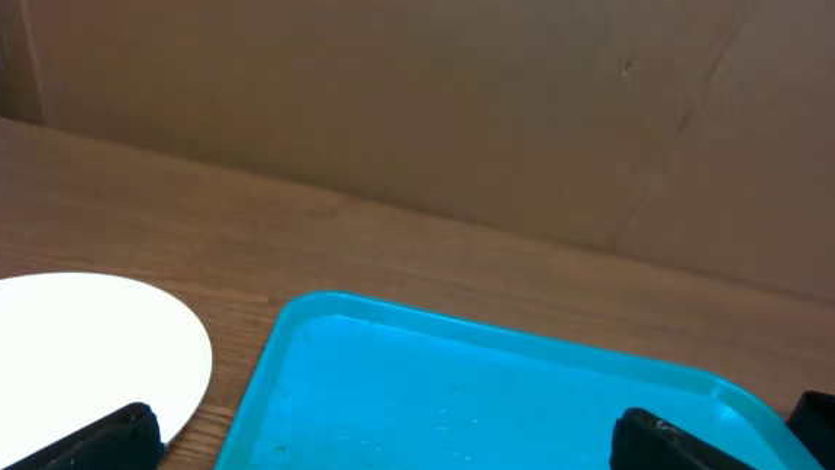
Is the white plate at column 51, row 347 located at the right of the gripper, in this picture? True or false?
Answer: false
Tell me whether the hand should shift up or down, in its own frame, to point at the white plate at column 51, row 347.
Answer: For pointing at the white plate at column 51, row 347, the required vertical shift in the tool frame is down.
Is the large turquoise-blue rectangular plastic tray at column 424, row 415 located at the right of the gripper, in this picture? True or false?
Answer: true
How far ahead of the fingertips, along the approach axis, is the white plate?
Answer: Still 17.1 cm.
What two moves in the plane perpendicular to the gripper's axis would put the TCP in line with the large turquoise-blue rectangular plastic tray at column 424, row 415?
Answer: It's 2.6 cm to the right and 16.1 cm down in the gripper's frame.
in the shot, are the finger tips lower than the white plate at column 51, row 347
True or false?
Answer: True.
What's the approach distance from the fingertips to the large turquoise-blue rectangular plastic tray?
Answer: Estimated 17.0 cm.
